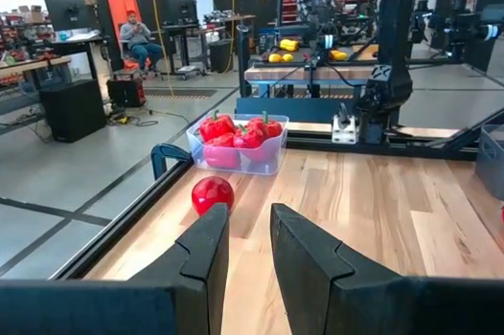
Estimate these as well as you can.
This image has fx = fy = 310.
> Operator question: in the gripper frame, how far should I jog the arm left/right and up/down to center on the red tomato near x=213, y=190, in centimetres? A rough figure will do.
left: 3 centimeters / down: 14 centimeters
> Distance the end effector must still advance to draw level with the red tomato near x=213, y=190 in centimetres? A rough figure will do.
roughly 34 centimeters
